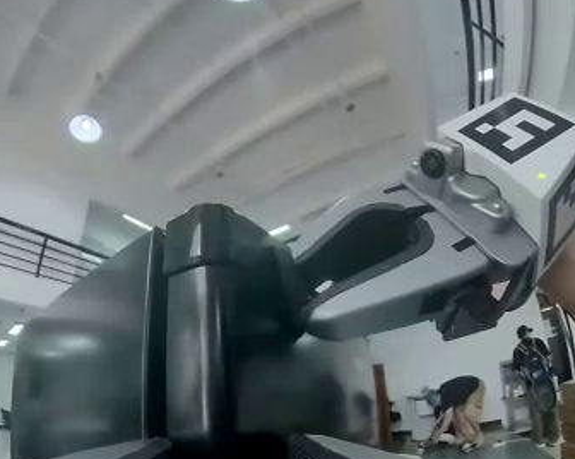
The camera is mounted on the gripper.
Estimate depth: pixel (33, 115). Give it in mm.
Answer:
3423 millimeters.
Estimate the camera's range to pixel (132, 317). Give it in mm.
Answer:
96 millimeters.
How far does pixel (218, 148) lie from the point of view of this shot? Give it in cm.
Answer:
557.8 centimeters.
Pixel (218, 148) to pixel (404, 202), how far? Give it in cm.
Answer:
589.0 centimeters.
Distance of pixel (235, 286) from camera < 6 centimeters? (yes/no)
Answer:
No.
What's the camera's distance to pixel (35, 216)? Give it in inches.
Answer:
122.6 inches.
